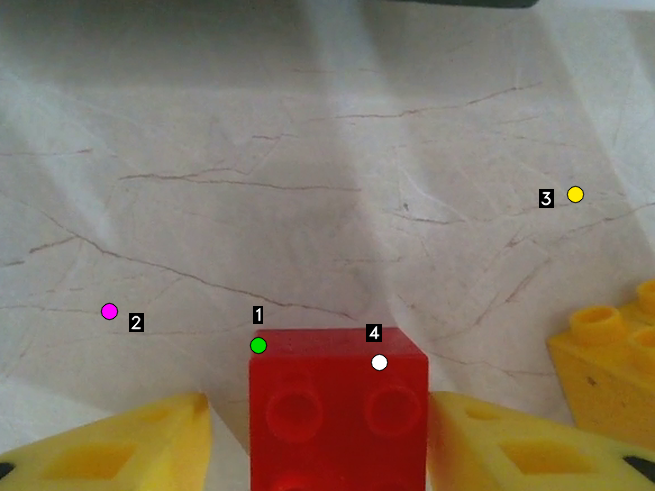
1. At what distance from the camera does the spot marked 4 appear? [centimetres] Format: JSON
{"answer_cm": 7.5}
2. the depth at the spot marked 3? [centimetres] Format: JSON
{"answer_cm": 9.8}
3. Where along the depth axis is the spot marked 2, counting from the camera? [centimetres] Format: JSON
{"answer_cm": 9.0}
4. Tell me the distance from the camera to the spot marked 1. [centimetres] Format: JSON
{"answer_cm": 8.2}
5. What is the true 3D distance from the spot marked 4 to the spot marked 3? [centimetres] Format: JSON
{"answer_cm": 6.0}
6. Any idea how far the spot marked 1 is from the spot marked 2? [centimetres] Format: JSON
{"answer_cm": 3.4}
